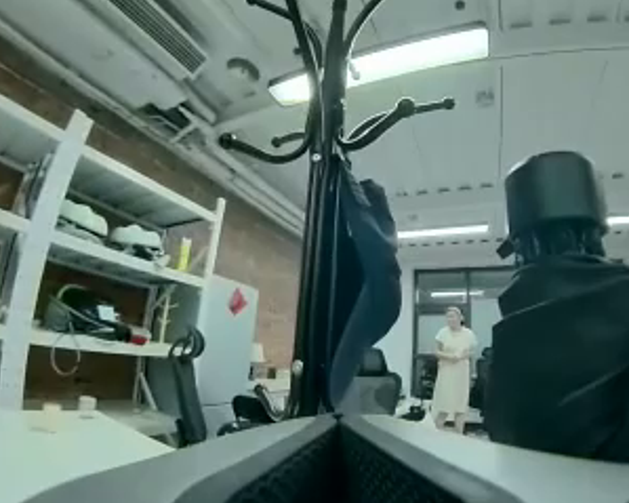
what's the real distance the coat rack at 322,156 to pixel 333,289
17 cm
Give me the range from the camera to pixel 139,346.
143 cm
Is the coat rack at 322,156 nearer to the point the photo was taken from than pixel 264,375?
yes
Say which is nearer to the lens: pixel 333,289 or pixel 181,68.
pixel 333,289
